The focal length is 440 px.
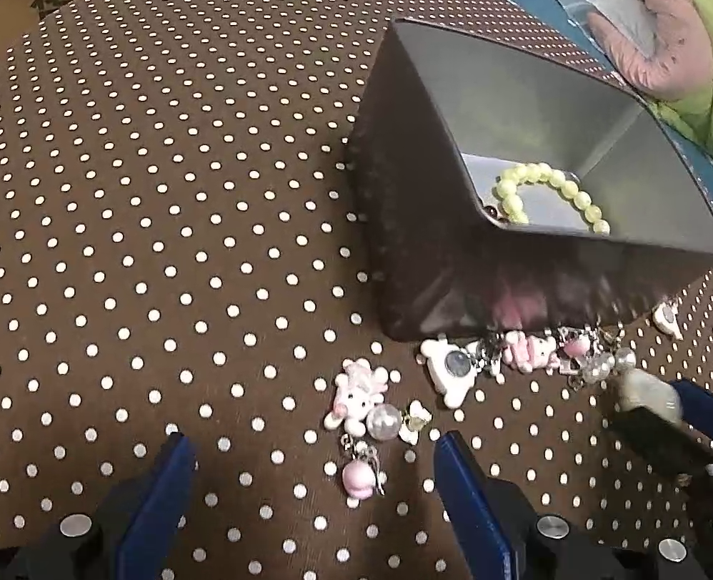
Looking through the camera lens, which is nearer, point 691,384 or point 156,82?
point 691,384

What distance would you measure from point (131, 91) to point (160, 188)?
2.78 inches

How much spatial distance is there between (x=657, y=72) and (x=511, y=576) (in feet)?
5.158

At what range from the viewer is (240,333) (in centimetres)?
14.2

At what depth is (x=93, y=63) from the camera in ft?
0.618

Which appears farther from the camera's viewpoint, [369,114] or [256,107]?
[256,107]

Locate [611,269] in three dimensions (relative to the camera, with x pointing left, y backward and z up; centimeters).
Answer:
(-8.5, -13.0, 0.8)

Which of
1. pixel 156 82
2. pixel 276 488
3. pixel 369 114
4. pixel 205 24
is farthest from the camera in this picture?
pixel 205 24

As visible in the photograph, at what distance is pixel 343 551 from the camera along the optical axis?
118 millimetres

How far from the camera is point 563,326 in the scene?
6.88 inches

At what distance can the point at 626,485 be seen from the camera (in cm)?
15.5

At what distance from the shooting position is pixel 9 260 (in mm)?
129

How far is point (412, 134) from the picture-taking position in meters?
0.127

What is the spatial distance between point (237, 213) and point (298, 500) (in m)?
0.106

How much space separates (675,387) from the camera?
0.167m

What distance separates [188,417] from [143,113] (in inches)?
5.57

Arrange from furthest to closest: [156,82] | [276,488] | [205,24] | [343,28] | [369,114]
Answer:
[343,28] > [205,24] > [156,82] > [369,114] > [276,488]

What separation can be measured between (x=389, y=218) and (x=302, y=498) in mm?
95

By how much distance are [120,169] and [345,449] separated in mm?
140

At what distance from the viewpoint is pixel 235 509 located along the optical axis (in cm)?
11.6

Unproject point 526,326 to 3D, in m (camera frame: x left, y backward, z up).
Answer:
(-0.067, -0.165, -0.013)

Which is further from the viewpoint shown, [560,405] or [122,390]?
[560,405]

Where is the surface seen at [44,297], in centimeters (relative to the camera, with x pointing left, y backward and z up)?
(10.8, -12.7, -0.1)
